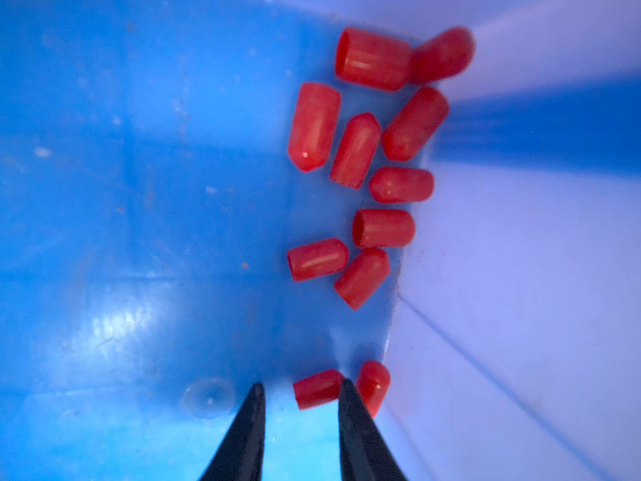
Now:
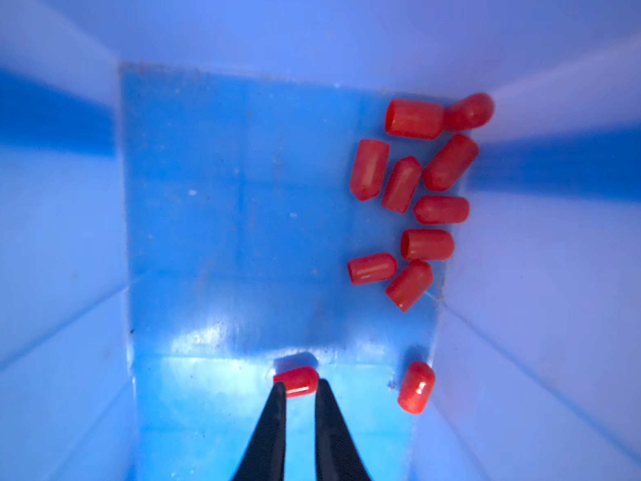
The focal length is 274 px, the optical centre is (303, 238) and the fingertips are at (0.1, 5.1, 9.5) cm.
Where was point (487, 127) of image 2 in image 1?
[462, 76]
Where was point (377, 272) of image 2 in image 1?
[324, 264]
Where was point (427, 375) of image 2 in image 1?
[382, 376]
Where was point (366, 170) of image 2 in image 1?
[310, 129]
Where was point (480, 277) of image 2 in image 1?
[445, 267]
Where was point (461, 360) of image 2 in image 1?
[419, 362]
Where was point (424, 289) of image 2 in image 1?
[379, 282]
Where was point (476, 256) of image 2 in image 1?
[441, 241]
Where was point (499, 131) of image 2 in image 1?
[475, 82]
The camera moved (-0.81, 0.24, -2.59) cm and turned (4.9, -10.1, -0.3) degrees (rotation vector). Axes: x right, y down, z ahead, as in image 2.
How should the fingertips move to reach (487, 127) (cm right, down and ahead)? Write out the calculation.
Match in image 1: (462, 76)
Lens distortion: small
With the camera's turn undone = (462, 76) rotated by (-4.9, 10.1, 0.3) degrees = (525, 89)
Parallax in x = 525 - 487 = 38 px
Pixels from centre = 525 - 303 = 222 px
Depth = (focal length * move right - pixels from centre * move ahead) / parallax = (274 * (-0.81) - 222 * (-2.59)) / 38 = (-221.94 - (-574.98)) / 38 = 353.04 / 38 = 9.3 cm
Right of the camera ≈ 6.2 cm
Down from the camera ≈ -3.5 cm
Offset = (right, down, depth) - fingertips = (6.2, -3.5, 9.3) - (0.1, 5.1, 9.5) = (6.1, -8.6, -0.2) cm
Between the fingers? no
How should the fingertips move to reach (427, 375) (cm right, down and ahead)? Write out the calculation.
Match in image 1: (382, 376)
Lens distortion: small
With the camera's turn undone = (382, 376) rotated by (-4.9, 10.1, 0.3) degrees = (443, 419)
Parallax in y = 419 - 375 = 44 px
Pixels from centre = 419 - 238 = 181 px
Depth = (focal length * move down - pixels from centre * move ahead) / parallax = (274 * 0.24 - 181 * (-2.59)) / 44 = (65.76 - (-468.79)) / 44 = 534.55 / 44 = 12.1 cm
Right of the camera ≈ 5.5 cm
Down from the camera ≈ 5.7 cm
Offset = (right, down, depth) - fingertips = (5.5, 5.7, 12.1) - (0.1, 5.1, 9.5) = (5.4, 0.6, 2.6) cm
Between the fingers? no
